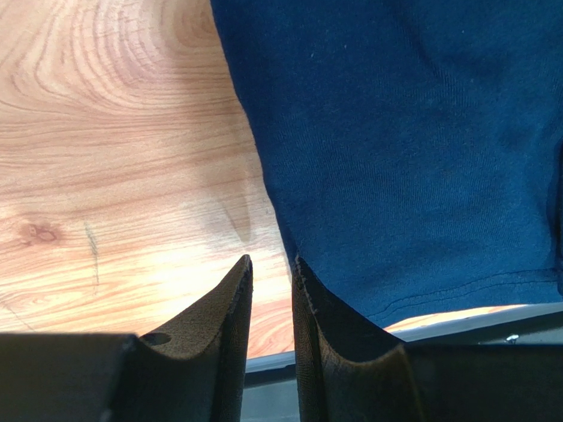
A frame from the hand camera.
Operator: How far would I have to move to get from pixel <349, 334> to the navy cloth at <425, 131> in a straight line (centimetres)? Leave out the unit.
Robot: 7.5
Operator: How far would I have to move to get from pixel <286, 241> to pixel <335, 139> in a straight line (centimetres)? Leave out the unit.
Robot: 4.6
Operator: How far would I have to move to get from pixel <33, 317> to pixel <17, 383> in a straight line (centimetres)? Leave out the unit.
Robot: 17.7
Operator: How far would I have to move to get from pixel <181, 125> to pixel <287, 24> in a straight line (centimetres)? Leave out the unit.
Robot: 4.3
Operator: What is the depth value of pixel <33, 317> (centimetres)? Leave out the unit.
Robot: 17.6
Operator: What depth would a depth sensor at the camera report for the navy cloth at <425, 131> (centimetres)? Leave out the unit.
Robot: 12.5
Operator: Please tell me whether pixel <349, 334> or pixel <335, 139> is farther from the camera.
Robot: pixel <335, 139>
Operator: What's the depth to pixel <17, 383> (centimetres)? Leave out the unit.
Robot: 3.0
